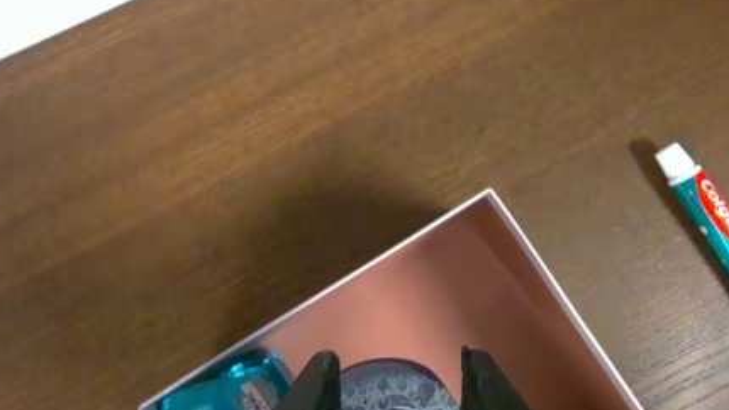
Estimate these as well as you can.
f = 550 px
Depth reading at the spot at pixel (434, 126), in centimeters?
From the viewpoint of this photo, the spot at pixel (434, 126) is 36.9 centimeters away.
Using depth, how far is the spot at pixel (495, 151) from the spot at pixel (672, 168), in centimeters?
The spot at pixel (672, 168) lies at a distance from the spot at pixel (495, 151) of about 11.3 centimeters.
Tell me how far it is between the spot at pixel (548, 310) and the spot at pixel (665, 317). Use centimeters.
The spot at pixel (548, 310) and the spot at pixel (665, 317) are 7.5 centimeters apart.
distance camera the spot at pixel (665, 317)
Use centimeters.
The camera sees the spot at pixel (665, 317) at a depth of 33.8 centimeters.
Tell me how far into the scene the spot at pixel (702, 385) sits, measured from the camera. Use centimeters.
Along the camera's viewing axis, the spot at pixel (702, 385) is 33.0 centimeters out.
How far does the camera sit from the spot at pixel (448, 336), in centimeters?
The distance from the camera to the spot at pixel (448, 336) comes out to 34.4 centimeters.
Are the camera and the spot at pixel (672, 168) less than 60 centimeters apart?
yep
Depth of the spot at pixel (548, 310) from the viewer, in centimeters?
The z-distance from the camera to the spot at pixel (548, 310) is 34.4 centimeters.
